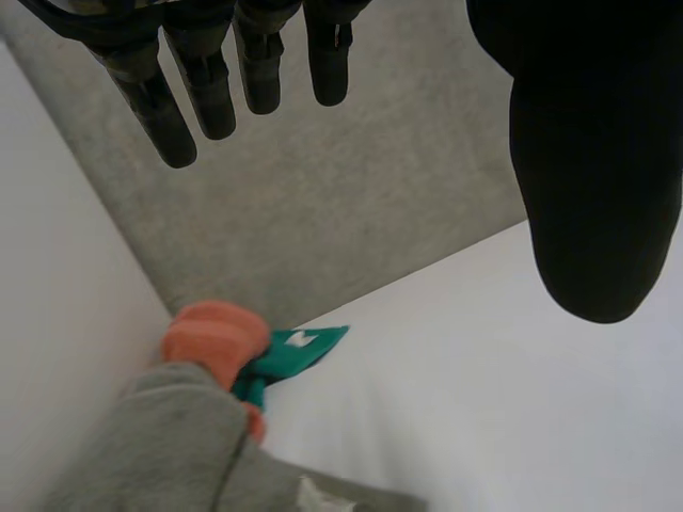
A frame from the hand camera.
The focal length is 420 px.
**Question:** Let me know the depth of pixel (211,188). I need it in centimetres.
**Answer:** approximately 66.6 centimetres

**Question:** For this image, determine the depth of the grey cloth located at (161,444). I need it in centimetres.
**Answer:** approximately 34.4 centimetres

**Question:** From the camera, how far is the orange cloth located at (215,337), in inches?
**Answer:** approximately 20.0 inches

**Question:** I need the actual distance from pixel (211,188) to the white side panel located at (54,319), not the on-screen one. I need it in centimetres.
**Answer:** approximately 30.4 centimetres

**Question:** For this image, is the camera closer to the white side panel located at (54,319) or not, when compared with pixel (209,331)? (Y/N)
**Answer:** Y

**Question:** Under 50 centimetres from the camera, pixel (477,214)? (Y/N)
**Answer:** N

